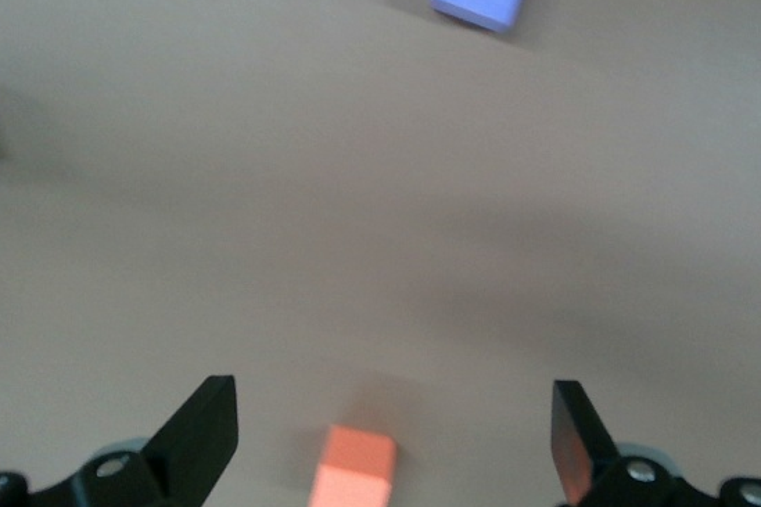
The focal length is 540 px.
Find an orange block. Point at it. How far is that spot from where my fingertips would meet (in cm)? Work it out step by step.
Where the fingertips would meet: at (399, 389), depth: about 16.4 cm
Orange block: at (355, 470), depth: about 46.7 cm
Ahead = object depth - fingertip depth = 46.7 - 16.4 = 30.3 cm
Right of the fingertips: about -5.9 cm
Down from the fingertips: about 18.2 cm
Straight-line distance = sqrt(ahead^2 + right^2 + down^2) = sqrt(30.3^2 + (-5.9)^2 + 18.2^2) = 35.8 cm
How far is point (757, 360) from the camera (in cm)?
50.3
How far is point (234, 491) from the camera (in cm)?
52.9
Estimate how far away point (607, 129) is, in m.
0.456
